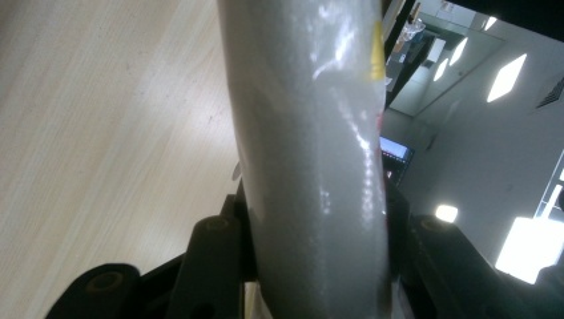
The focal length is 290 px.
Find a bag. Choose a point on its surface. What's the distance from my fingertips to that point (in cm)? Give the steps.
Where the fingertips would meet: pixel (304, 176), depth ≈ 11.2 cm
Bag: pixel (313, 133), depth ≈ 5.8 cm
Ahead = object depth − fingertip depth = 5.8 − 11.2 = -5.4 cm
Right of the fingertips ≈ -0.2 cm
Down from the fingertips ≈ -1.2 cm
Distance = √(ahead² + right² + down²) = √((-5.4)² + (-0.2)² + (-1.2)²) = 5.5 cm
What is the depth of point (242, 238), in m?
0.072
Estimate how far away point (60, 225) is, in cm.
20.2
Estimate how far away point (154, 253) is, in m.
0.367
